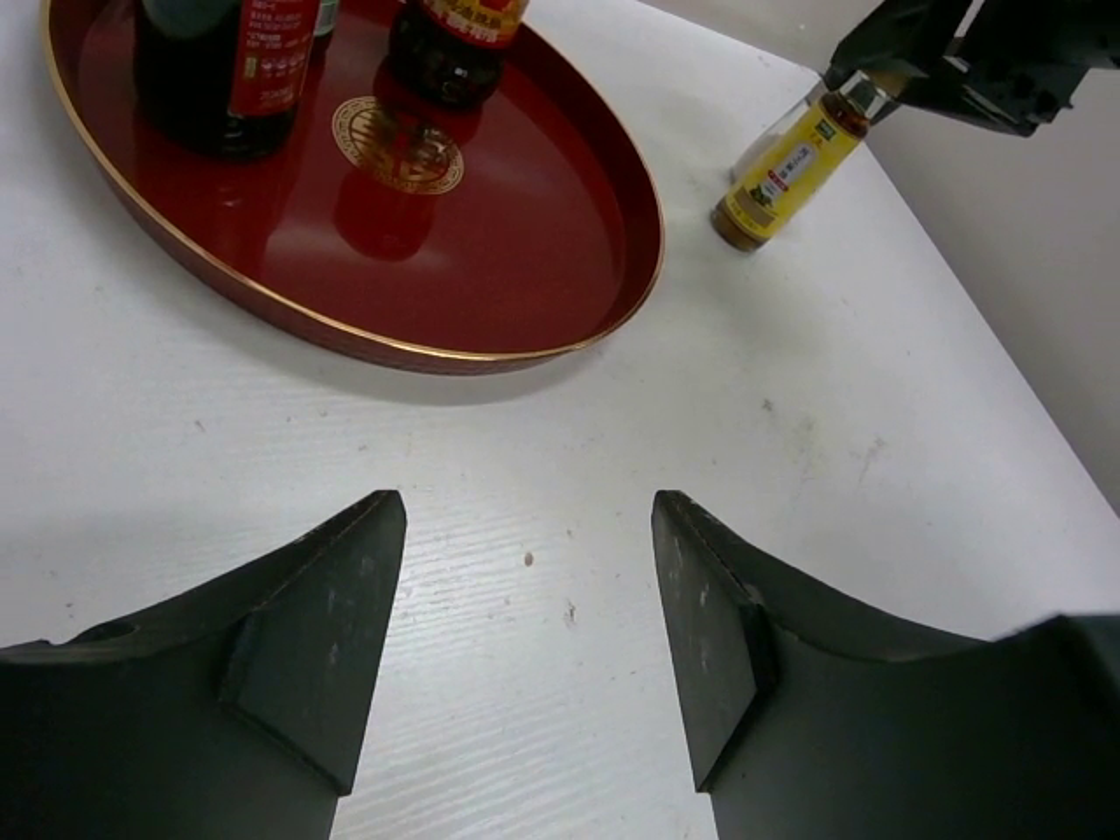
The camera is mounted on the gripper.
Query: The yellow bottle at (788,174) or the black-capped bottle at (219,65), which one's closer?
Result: The black-capped bottle
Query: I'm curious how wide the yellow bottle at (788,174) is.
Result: About 39 millimetres
